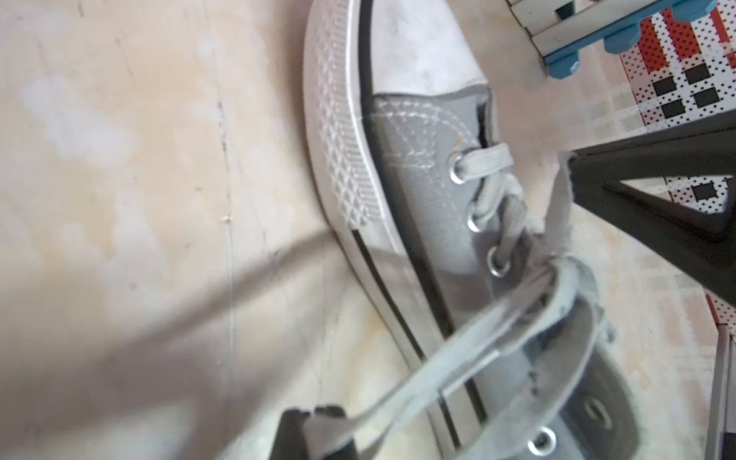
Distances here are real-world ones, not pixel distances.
As the crow flies, point column 88, row 55 to point column 328, row 395 is 11.0 cm.
In this image, the depth of point column 328, row 395 is roughly 12.9 cm.
The range from the camera to point column 684, row 265 is 19.6 cm.
Of the pair point column 420, row 281 and point column 104, row 113, the one farther out is point column 420, row 281.
From the lens, point column 394, row 145 is about 12.5 cm away.
The distance between the lens and point column 31, row 7 is 8.5 cm.
The distance between the camera and point column 88, row 55 comes out to 9.2 cm.
